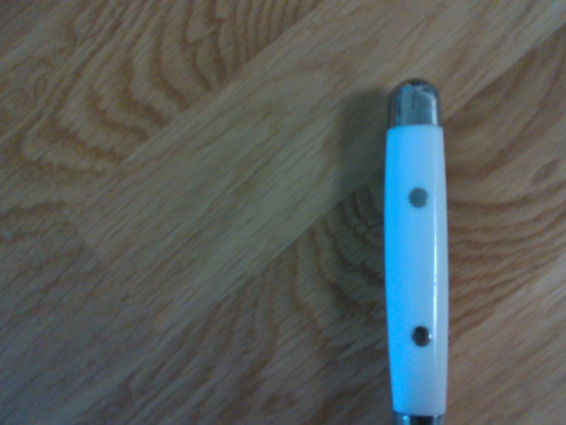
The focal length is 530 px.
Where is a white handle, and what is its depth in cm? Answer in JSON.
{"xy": [416, 257], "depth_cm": 12.6}
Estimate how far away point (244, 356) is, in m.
0.146
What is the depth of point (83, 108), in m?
0.155
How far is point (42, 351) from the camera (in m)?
0.147
